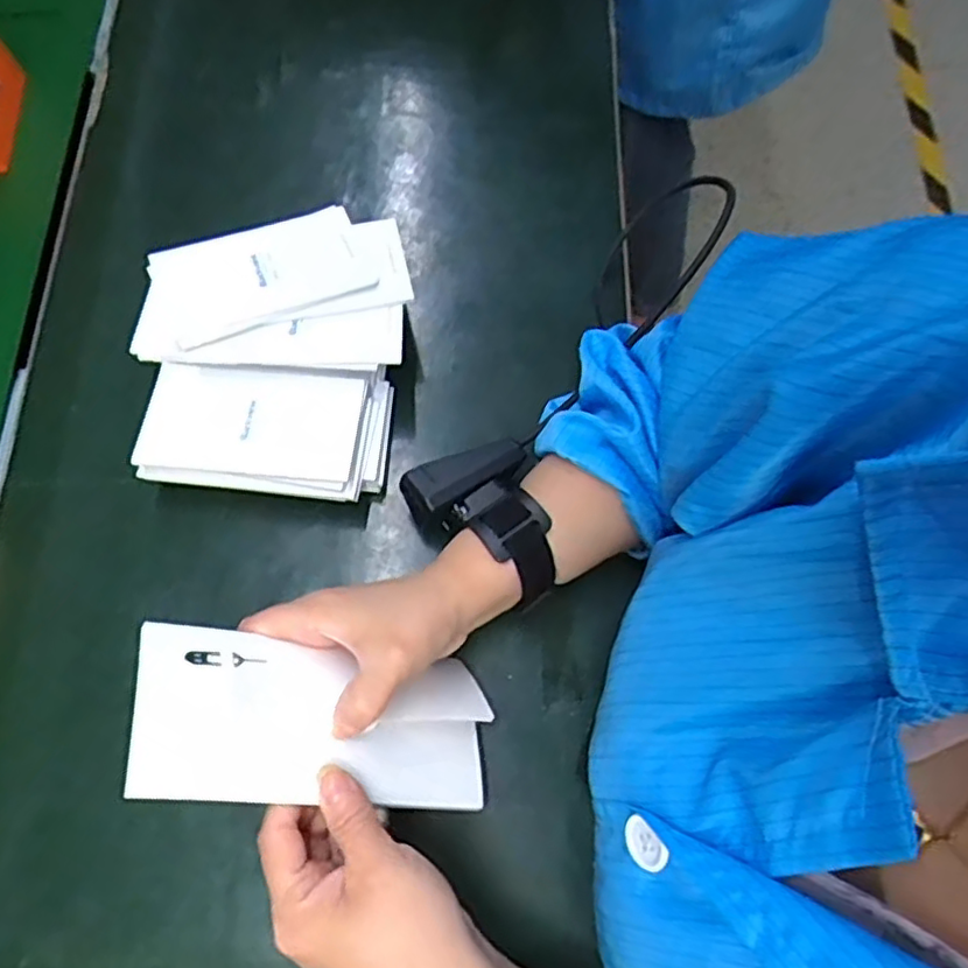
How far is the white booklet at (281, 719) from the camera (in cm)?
33.2
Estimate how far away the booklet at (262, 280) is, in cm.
42.7
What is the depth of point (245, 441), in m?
0.405
